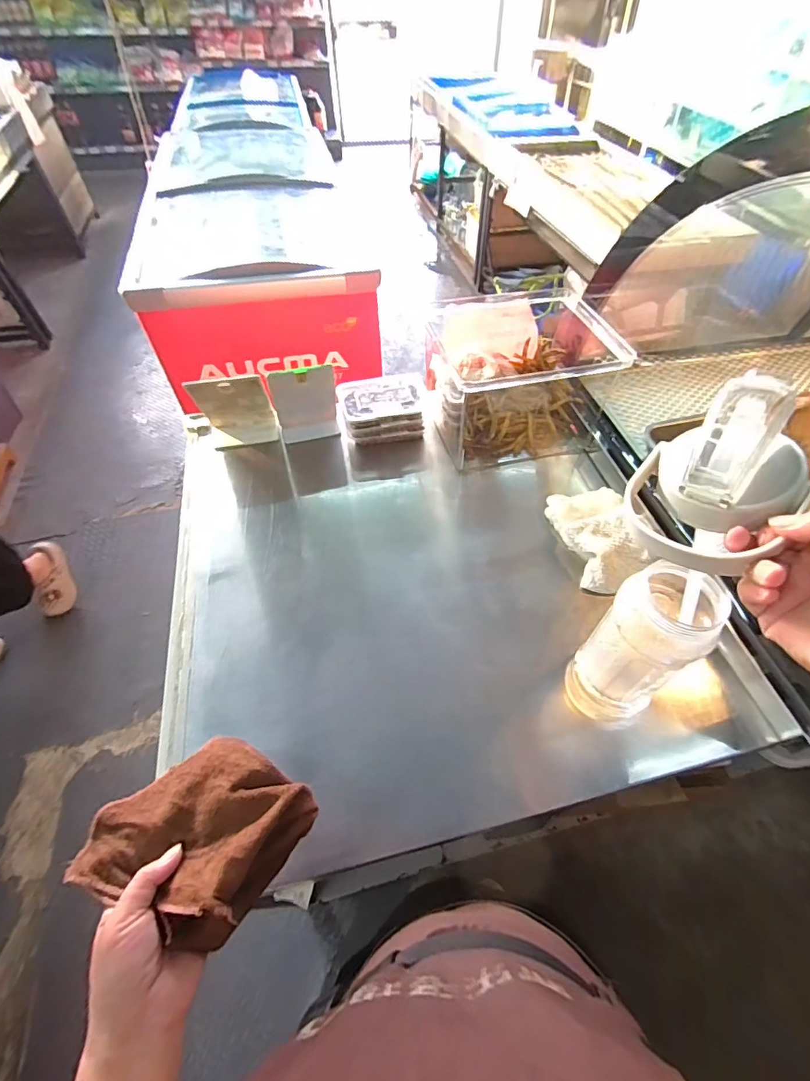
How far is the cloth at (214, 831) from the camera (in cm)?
37.6
